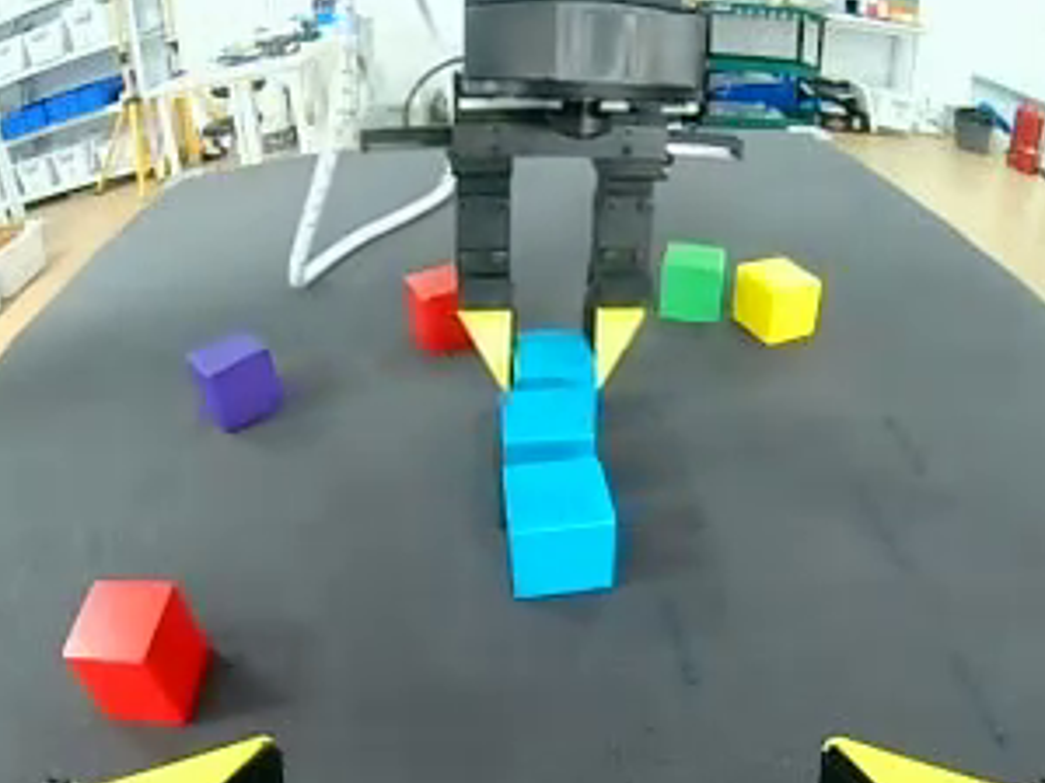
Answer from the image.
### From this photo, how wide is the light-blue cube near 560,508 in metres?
approximately 0.030 meters

